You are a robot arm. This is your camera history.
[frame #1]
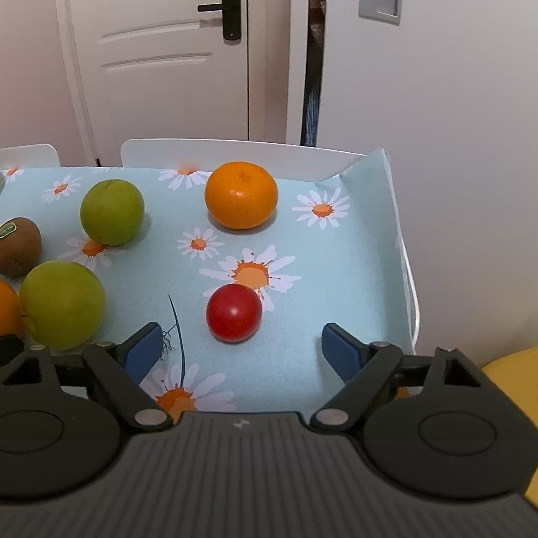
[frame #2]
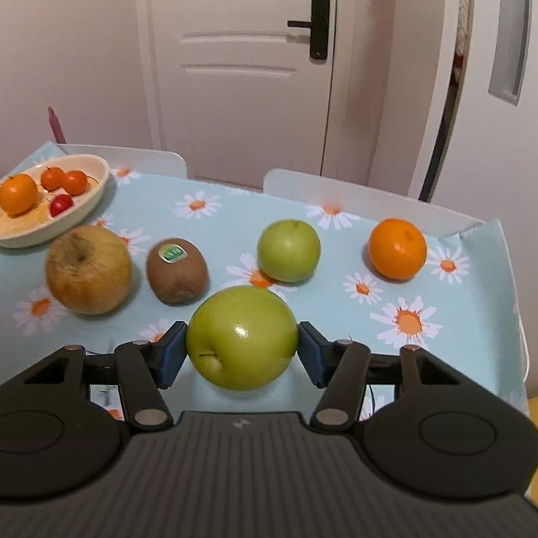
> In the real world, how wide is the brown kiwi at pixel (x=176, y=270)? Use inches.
1.9 inches
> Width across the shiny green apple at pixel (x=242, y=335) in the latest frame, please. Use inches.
1.9 inches
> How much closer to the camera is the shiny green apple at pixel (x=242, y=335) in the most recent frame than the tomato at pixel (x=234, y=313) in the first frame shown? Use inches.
1.9 inches
